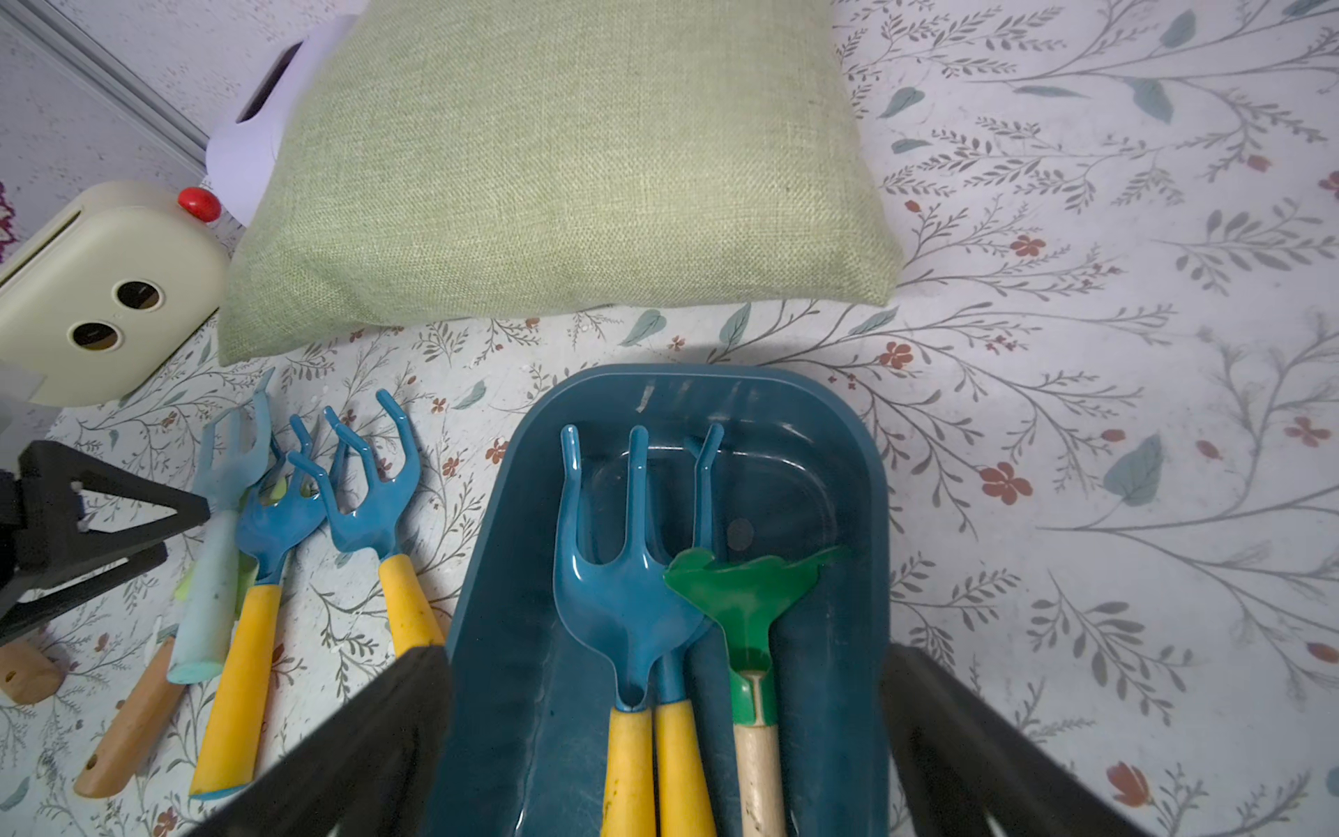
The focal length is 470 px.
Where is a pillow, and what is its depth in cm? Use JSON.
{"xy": [555, 155], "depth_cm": 22.1}
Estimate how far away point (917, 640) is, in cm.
20.1
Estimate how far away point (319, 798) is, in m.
0.062
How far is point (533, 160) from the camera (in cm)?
22.5
